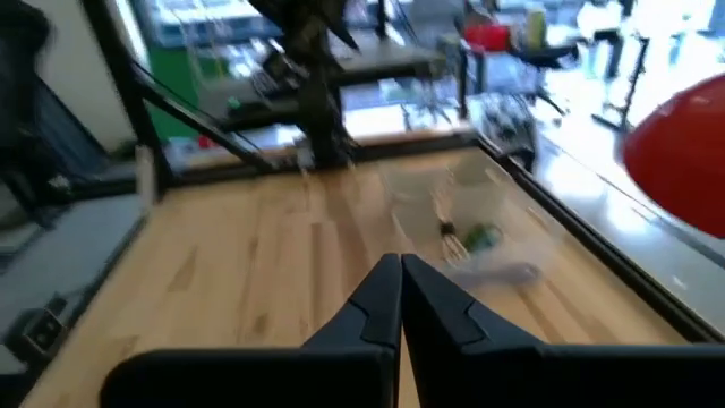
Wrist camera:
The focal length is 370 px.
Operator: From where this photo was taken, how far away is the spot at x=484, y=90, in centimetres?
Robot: 351.4 centimetres
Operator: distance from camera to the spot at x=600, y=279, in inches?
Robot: 19.2 inches
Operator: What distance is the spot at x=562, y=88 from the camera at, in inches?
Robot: 151.5 inches
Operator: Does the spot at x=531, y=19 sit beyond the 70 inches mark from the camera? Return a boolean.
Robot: True
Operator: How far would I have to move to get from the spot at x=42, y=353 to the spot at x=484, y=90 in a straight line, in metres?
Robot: 3.655 metres
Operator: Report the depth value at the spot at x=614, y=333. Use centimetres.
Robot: 41.6 centimetres
